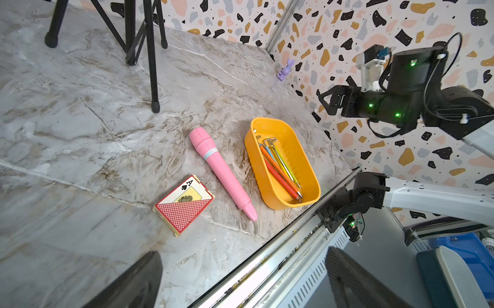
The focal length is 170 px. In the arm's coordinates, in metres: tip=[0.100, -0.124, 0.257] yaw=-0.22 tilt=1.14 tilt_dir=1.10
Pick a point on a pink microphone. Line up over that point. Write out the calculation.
Pink microphone: pixel (203, 142)
Where the gripper would land: (172, 276)
Offset right in the picture ≈ 0.006 m
Offset up in the picture ≈ 0.225 m
Picture right, in the arm's axes = (cos(yaw), sin(yaw)) = (cos(-0.22), sin(-0.22)) = (0.976, -0.218)
Picture up, in the arm's axes = (-sin(yaw), cos(yaw)) = (0.218, 0.976)
Move = offset right × picture right + offset up × picture up = 0.006 × (0.976, -0.218) + 0.225 × (0.218, 0.976) = (0.055, 0.218) m
Target = tip + move = (0.100, -0.124) + (0.055, 0.218) = (0.155, 0.094) m
Length of the move = √(0.055² + 0.218²) = 0.225 m
Lined up already (within 0.02 m)? 0.225 ≥ 0.02, so no
